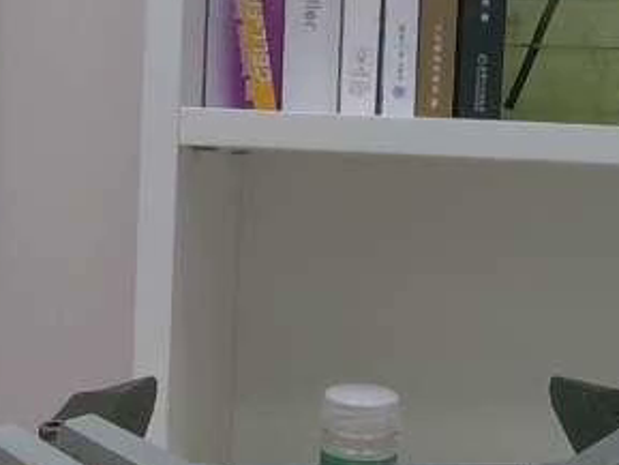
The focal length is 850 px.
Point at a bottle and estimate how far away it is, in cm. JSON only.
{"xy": [358, 412], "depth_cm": 42.4}
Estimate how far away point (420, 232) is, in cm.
63.7
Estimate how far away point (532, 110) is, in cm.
50.7
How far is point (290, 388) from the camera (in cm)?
64.5
